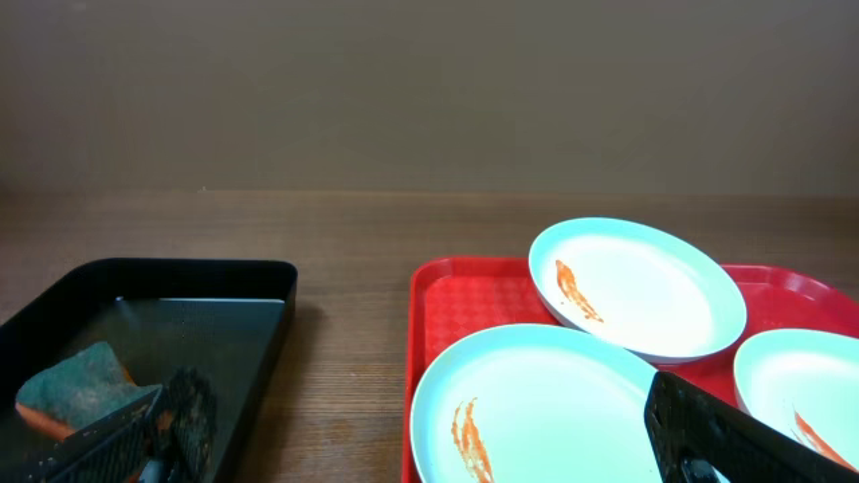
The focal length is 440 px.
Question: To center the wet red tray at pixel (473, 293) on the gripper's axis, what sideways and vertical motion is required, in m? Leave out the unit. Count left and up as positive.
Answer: (-0.039, -0.151)

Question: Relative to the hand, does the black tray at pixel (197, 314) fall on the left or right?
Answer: left

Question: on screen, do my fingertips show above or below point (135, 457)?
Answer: above

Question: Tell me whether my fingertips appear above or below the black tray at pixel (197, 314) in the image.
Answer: below

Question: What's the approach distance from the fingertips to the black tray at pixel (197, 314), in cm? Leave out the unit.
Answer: 23.3

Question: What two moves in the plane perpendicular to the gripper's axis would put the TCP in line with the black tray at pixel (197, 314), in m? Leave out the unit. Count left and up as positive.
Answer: (0.198, -0.145)

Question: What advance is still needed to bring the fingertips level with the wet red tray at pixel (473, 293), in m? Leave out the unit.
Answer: 0.277

